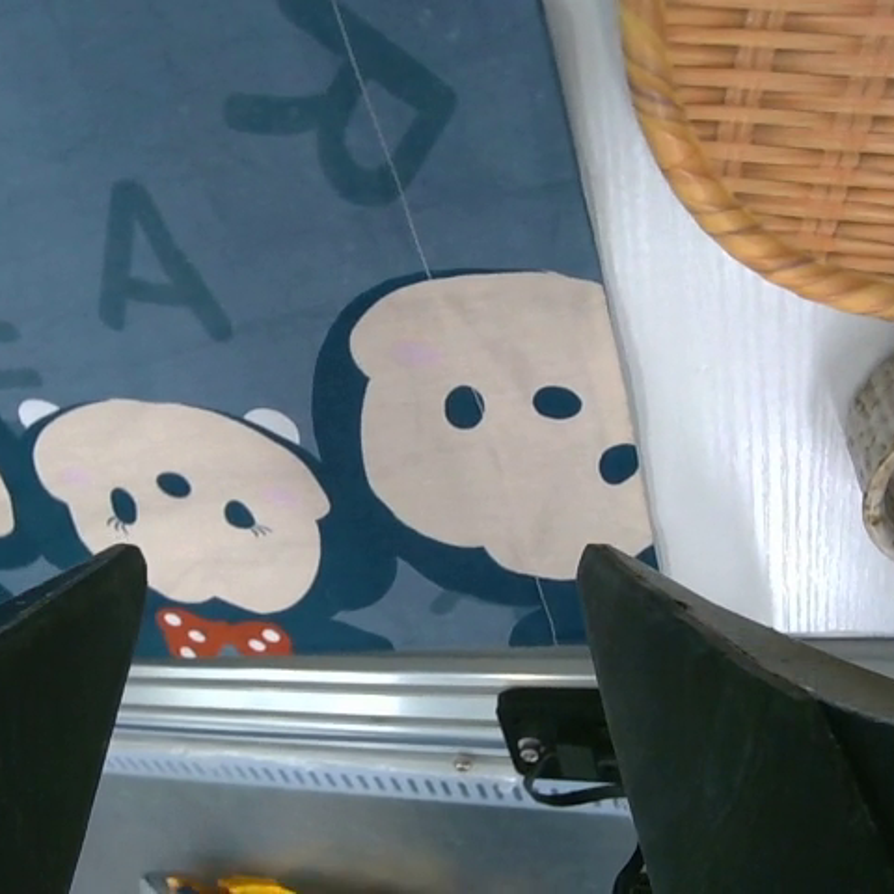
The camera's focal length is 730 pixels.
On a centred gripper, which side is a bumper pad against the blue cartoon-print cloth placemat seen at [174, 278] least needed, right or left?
right
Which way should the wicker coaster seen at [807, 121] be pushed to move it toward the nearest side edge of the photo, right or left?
right
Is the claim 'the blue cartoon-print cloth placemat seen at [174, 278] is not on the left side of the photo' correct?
no
